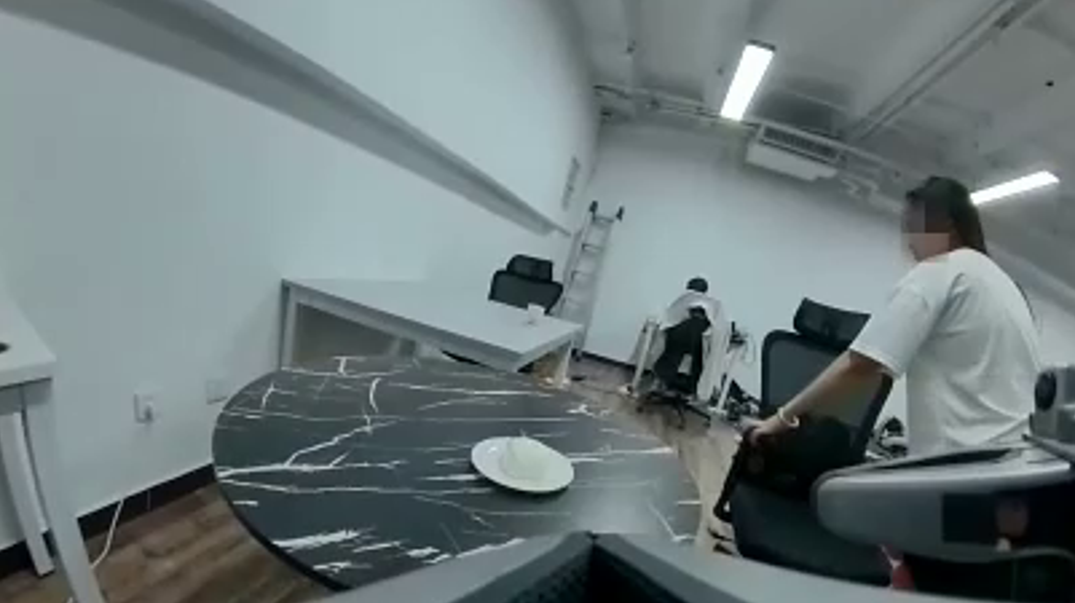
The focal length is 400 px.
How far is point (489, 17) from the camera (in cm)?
182.4
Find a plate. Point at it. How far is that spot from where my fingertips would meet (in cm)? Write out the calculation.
Where the fingertips would meet: at (618, 530), depth ≈ 11.0 cm
Plate: at (521, 467), depth ≈ 56.8 cm
Forward = object depth - fingertip depth = 56.8 - 11.0 = 45.8 cm
Right of the fingertips ≈ -10.9 cm
Down from the fingertips ≈ 12.5 cm
Straight-line distance = √(forward² + right² + down²) = √(45.8² + (-10.9)² + 12.5²) = 48.7 cm
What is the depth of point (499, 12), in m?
1.89
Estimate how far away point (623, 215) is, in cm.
480.1
